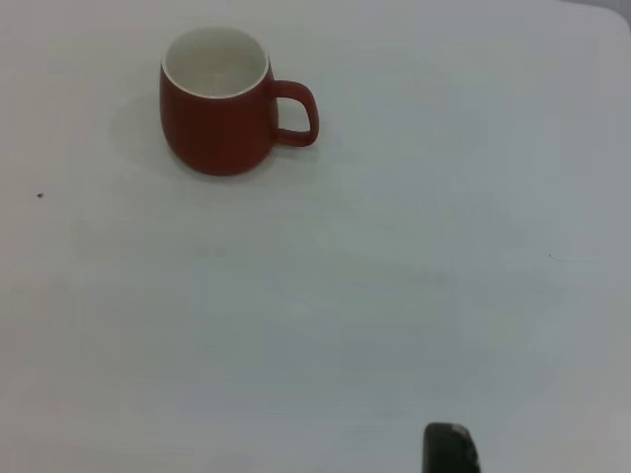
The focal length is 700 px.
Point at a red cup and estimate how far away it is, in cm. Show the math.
Location: (216, 108)
Endpoints: (202, 28), (258, 164)
Apparent size = √((258 − 202)² + (164 − 28)²) = 147 px
True size ≈ 11.3 cm
Distance = focal length × true size ÷ apparent size = 700 × 11.3 ÷ 147 = 53.8 cm
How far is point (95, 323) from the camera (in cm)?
50.5
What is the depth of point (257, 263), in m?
0.543
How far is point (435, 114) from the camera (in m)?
0.637
